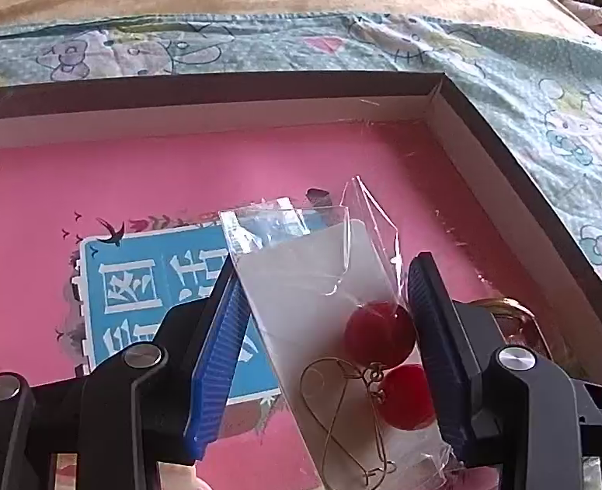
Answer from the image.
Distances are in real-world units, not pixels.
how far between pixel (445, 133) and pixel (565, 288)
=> roughly 12.4 cm
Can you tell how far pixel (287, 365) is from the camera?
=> roughly 10.9 cm
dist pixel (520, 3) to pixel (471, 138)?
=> roughly 36.4 cm
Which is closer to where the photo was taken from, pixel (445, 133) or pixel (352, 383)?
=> pixel (352, 383)
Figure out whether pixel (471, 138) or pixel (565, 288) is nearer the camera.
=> pixel (565, 288)
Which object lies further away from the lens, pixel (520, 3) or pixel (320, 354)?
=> pixel (520, 3)
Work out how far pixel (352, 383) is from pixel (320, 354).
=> roughly 1.0 cm
